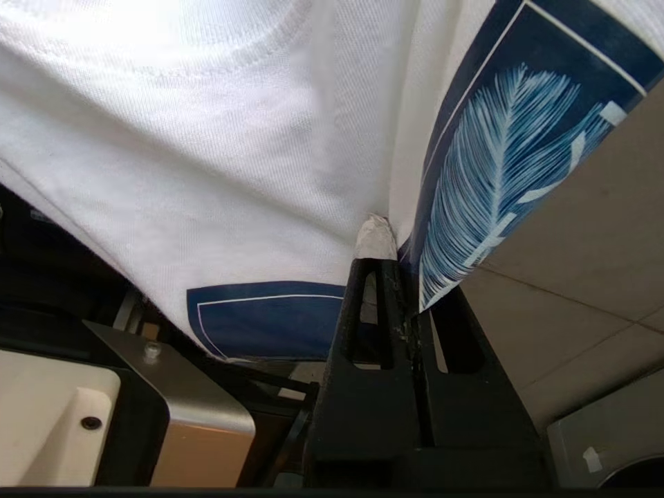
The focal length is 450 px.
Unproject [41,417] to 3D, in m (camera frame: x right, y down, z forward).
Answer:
(-0.140, 0.082, 0.222)

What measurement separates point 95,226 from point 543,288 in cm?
82.4

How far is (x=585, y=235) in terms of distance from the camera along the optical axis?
0.694 metres

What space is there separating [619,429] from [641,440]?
62 mm

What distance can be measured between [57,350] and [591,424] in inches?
50.92

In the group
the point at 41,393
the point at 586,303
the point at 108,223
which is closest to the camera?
the point at 108,223

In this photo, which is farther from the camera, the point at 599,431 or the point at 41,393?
the point at 599,431

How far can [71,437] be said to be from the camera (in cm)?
23.0

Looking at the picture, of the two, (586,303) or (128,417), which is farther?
(586,303)

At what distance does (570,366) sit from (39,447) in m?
1.140

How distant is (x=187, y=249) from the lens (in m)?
0.162

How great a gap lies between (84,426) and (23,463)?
0.035 m

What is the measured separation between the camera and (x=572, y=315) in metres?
0.891

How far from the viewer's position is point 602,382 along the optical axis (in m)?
1.136

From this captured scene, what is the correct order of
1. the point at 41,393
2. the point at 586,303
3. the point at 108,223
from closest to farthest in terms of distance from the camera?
the point at 108,223 → the point at 41,393 → the point at 586,303

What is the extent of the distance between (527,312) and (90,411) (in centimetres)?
83.1

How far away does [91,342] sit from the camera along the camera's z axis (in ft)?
0.884

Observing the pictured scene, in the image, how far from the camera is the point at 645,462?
980 millimetres

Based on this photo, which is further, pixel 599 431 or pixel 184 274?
pixel 599 431

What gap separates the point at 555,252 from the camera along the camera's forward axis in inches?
28.88

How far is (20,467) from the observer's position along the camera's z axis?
20.2 cm

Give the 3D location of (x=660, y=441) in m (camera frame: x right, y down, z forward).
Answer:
(0.750, 0.440, 0.962)

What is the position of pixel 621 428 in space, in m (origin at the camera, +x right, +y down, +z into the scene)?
(0.722, 0.449, 1.058)
